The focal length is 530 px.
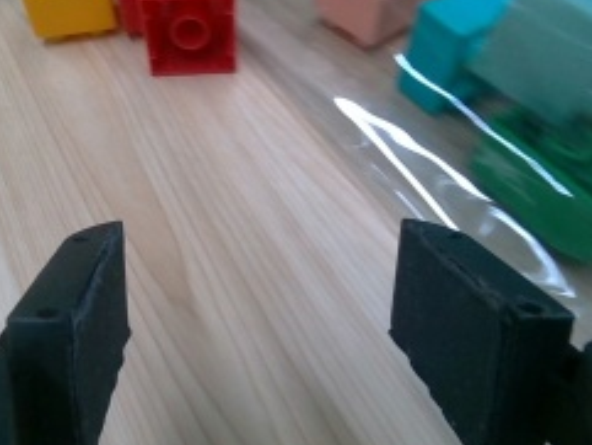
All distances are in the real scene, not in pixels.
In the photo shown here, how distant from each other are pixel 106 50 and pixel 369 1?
0.320 ft

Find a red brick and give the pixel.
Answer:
(187, 1)

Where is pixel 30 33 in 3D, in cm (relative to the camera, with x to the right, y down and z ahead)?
(-10.6, -7.6, 20.0)

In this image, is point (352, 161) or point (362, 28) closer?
point (352, 161)

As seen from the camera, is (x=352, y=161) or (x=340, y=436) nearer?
(x=340, y=436)

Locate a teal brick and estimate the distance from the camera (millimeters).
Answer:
(460, 43), 163 millimeters

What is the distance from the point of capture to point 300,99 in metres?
0.186

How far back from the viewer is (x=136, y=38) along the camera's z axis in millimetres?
201

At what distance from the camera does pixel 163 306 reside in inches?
5.40

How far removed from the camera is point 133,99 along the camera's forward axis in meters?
0.181

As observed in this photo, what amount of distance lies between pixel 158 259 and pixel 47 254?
32 mm

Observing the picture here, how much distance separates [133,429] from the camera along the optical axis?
0.391 ft

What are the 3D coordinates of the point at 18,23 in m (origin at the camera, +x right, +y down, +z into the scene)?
(-0.113, -0.082, 0.203)

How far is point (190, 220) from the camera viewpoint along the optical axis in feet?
0.504

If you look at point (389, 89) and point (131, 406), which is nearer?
point (131, 406)

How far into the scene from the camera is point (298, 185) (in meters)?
0.164

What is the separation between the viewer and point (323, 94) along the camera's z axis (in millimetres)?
188

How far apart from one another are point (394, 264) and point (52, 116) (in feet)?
0.400

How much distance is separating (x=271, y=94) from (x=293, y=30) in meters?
0.037
